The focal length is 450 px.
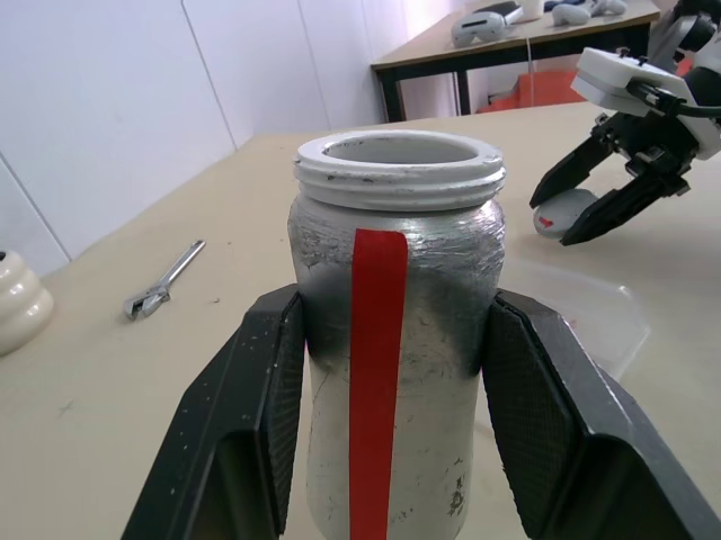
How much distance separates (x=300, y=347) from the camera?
90mm

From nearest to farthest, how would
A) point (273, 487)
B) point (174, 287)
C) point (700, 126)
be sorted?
1. point (273, 487)
2. point (700, 126)
3. point (174, 287)

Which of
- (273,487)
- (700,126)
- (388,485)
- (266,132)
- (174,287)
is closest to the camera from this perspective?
(273,487)

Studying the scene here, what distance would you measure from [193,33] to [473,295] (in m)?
0.874

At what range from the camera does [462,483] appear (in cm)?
10.4

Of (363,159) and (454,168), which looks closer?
(454,168)

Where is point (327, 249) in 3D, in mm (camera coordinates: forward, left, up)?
(79, 6, 4)

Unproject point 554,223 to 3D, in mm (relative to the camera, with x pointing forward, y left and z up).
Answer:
(366, -161, 39)

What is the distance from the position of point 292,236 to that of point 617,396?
6.1cm

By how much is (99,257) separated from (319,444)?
60.6cm

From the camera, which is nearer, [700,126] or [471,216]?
[471,216]

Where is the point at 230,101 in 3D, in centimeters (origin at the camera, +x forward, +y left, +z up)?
(85.9, 25.0, 32.7)

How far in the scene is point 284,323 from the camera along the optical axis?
0.261 ft

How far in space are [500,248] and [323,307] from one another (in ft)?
0.114

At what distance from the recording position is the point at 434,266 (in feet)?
0.243

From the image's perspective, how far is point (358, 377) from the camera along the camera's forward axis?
0.083m

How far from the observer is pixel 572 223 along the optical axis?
0.355 metres

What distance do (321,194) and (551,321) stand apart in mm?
46

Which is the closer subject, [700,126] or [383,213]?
[383,213]

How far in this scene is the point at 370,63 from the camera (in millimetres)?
1342

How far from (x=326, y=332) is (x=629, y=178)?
0.445 meters

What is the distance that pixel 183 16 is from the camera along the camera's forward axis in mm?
756

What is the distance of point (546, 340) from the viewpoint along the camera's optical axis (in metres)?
0.072
